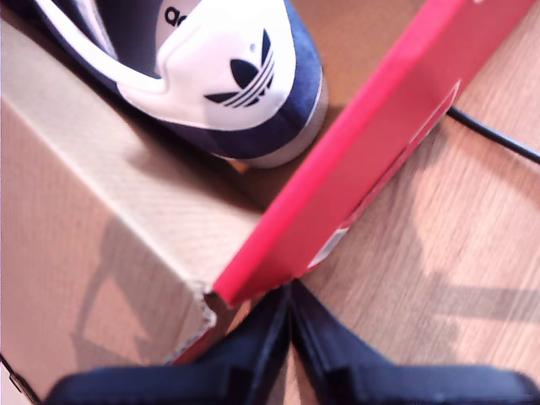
the point at [426, 227] depth: 179 mm.
the point at [523, 19] depth: 173 mm.
the point at [389, 353] camera distance: 179 mm.
depth excess of the point at [510, 319] over the point at [245, 67]: 59 mm.
the point at [371, 322] observed depth: 183 mm.
camera range to the point at [401, 358]: 177 mm.
